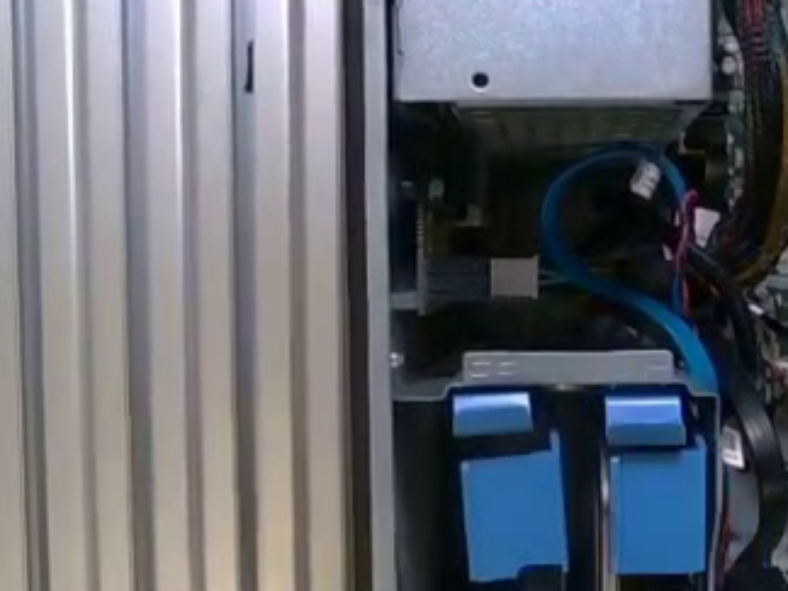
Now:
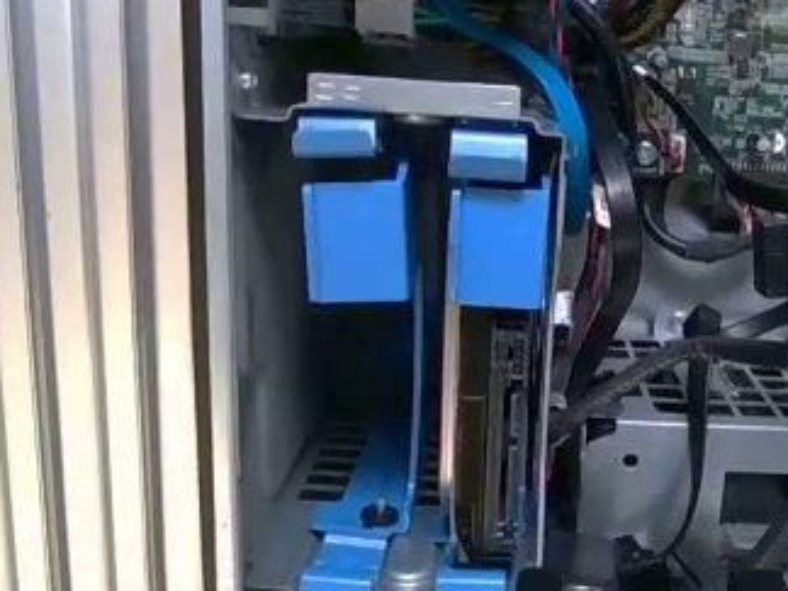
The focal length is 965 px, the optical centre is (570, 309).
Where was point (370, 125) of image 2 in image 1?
[525, 398]
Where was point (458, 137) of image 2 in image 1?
[612, 404]
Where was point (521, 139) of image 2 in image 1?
[674, 401]
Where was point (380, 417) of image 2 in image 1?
out of view
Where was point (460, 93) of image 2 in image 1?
[613, 361]
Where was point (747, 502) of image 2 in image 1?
out of view
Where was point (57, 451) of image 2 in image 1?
out of view
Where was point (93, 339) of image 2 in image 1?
out of view
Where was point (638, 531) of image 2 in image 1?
out of view
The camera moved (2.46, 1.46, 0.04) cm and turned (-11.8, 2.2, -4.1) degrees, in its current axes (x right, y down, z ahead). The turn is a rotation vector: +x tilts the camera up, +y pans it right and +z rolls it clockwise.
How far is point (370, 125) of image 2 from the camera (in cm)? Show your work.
Match in image 1: (525, 398)
Lens distortion: small
Corrected for the turn = (525, 398) rotated by (11.8, -2.2, 4.1) degrees = (488, 194)
Parallax in x = 488 - 370 = 118 px
Pixels from centre = 488 - 570 = -82 px
Depth = (focal length * move right - pixels from centre * move ahead) / parallax = (965 * 2.46 - (-82) * 0.04) / 118 = (2373.9 - (-3.28)) / 118 = 2377.18 / 118 = 20.1 cm
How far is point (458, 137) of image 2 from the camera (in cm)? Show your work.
Match in image 1: (612, 404)
Lens distortion: small
Corrected for the turn = (612, 404) rotated by (11.8, -2.2, 4.1) degrees = (575, 206)
Parallax in x = 575 - 458 = 117 px
Pixels from centre = 575 - 570 = 5 px
Depth = (focal length * move right - pixels from centre * move ahead) / parallax = (965 * 2.46 - 5 * 0.04) / 117 = (2373.9 - 0.2) / 117 = 2373.7 / 117 = 20.3 cm
